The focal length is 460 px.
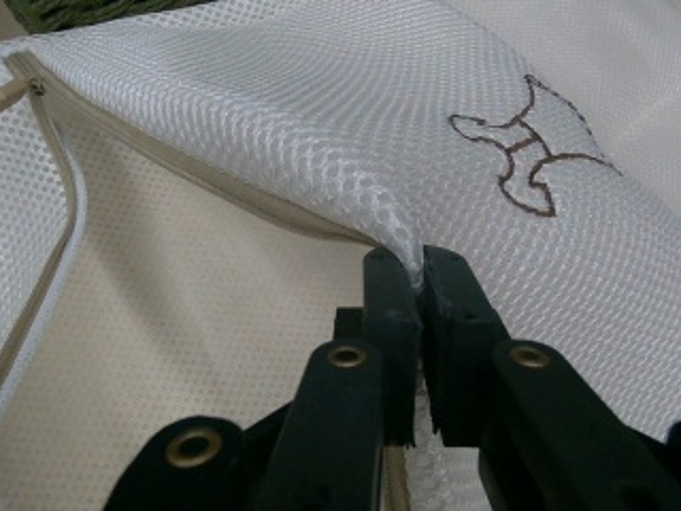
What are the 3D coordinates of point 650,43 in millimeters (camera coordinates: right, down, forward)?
(218, -149, 310)

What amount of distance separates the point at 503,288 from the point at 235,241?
124 millimetres

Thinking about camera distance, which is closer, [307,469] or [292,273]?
[307,469]

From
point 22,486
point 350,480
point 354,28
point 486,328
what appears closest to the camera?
point 350,480

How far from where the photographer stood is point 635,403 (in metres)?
0.192

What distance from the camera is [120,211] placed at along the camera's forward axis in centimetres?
21.6

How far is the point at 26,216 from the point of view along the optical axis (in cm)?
20.1

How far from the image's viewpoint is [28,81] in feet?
0.658

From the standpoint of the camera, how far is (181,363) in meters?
0.202

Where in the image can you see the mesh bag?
[577, 245]

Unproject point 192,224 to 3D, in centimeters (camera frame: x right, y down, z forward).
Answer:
(-6.9, -1.4, 22.2)

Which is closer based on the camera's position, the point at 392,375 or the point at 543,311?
the point at 392,375

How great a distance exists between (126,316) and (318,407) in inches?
6.74

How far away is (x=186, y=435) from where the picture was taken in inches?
2.47

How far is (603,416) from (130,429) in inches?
7.33

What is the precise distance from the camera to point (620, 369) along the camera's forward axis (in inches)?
7.63

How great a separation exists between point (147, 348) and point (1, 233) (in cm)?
7.5

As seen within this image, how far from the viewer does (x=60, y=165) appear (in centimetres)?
20.5
